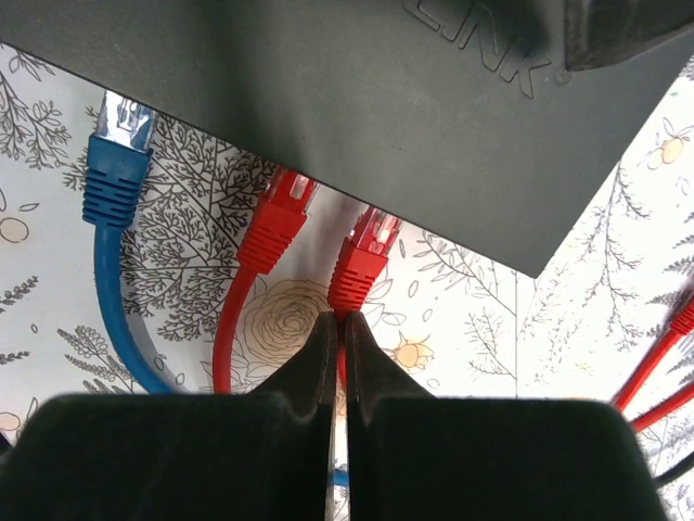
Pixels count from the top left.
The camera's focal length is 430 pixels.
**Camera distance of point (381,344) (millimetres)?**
I'd estimate 175 mm.

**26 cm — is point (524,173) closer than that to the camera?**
yes

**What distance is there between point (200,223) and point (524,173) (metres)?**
They're about 0.097 m apart.

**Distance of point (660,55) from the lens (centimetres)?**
11.4 cm from the camera.

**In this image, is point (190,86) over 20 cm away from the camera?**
no

